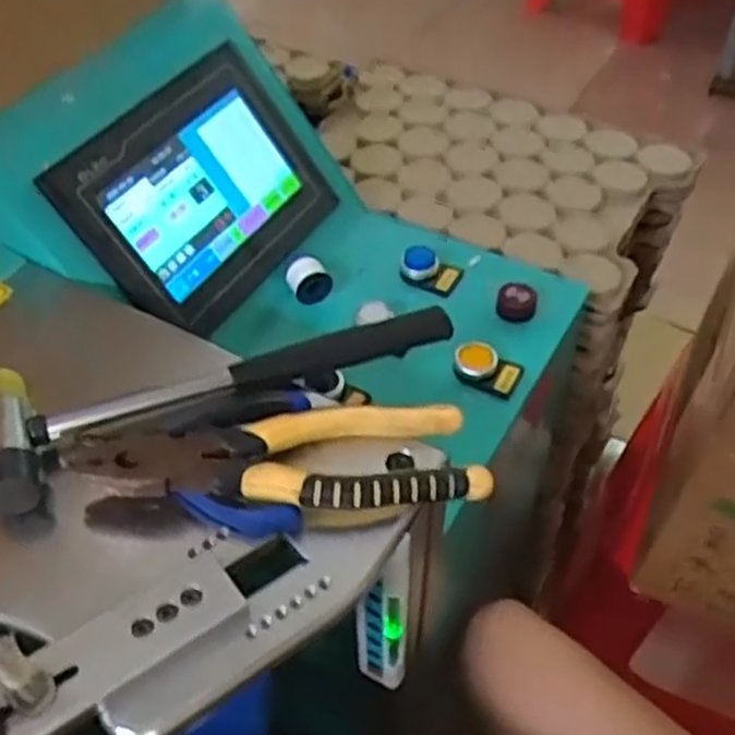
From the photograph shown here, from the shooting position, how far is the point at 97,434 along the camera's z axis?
43.7 centimetres

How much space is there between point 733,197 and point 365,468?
4.584 ft

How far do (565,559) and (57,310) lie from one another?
39.62 inches

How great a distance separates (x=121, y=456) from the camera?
0.407m

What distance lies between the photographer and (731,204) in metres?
1.622

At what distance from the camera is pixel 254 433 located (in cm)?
42.5

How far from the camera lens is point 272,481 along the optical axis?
0.405 metres

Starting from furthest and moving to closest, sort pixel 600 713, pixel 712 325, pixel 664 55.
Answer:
pixel 664 55, pixel 712 325, pixel 600 713

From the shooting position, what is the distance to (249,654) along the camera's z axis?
373mm

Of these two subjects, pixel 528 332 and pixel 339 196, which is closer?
pixel 528 332

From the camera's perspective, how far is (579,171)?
79.3 centimetres

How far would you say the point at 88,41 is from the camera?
62.8 cm

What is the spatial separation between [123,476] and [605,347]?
0.440 metres

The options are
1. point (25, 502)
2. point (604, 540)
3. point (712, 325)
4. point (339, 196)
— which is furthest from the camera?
point (604, 540)

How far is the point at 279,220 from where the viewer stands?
0.640 metres

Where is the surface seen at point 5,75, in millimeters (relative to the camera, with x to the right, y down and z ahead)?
(-269, -217, 629)

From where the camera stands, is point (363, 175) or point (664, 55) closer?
point (363, 175)

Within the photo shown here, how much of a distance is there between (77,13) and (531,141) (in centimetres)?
41.2

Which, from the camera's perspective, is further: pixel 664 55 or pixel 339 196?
pixel 664 55

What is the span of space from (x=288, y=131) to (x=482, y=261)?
0.593ft

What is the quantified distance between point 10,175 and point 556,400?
49.7 centimetres

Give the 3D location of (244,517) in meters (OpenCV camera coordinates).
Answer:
(-0.059, 0.072, 0.405)

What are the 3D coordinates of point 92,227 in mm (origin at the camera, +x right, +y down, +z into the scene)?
(-176, -90, 542)
